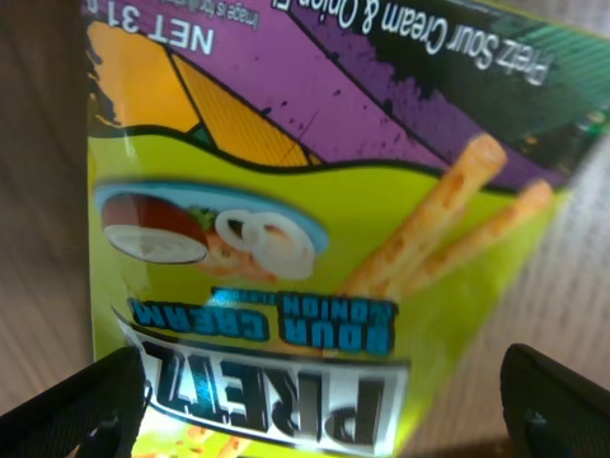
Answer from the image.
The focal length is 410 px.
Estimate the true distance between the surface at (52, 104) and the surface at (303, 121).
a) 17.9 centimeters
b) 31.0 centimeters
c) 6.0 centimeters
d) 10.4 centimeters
c)

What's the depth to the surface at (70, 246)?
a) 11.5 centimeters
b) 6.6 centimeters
a)

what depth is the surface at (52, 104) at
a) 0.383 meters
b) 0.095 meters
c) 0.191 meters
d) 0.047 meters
b)

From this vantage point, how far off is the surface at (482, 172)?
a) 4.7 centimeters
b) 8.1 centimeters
b)

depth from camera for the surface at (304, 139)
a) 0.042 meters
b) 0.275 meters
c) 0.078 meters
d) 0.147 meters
c)

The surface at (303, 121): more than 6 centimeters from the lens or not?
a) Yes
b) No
a)

